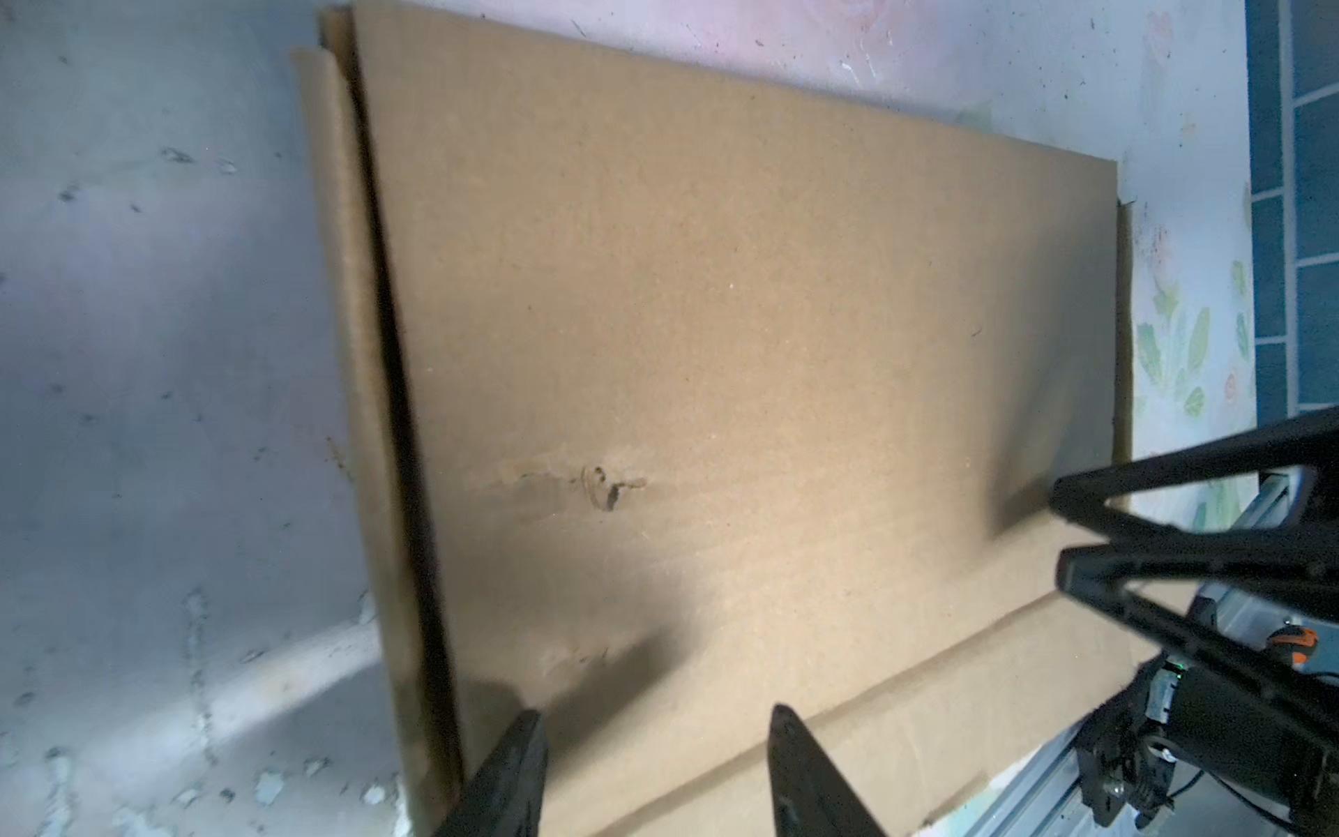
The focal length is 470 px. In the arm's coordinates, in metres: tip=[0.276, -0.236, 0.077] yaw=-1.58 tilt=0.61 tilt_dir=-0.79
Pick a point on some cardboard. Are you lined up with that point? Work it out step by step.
Cardboard: pixel (750, 323)
Going straight down, the gripper lands at: (615, 688)
Gap right in the image: about 0.037 m
Gap up in the image: about 0.081 m
Image right, in the arm's axes = (cos(yaw), sin(yaw)) = (cos(-1.58), sin(-1.58)) = (-0.009, -1.000)
Image up, in the arm's axes = (-sin(yaw), cos(yaw)) = (1.000, -0.009)
Move = gap right * image right + gap up * image up = 0.037 * (-0.009, -1.000) + 0.081 * (1.000, -0.009) = (0.081, -0.038) m
Goal = tip + move = (0.276, -0.236) + (0.081, -0.038) = (0.357, -0.274) m
Distance to move = sqrt(0.081^2 + (-0.038)^2) = 0.089 m
Lined up (within 0.02 m)? 0.089 >= 0.02, so no
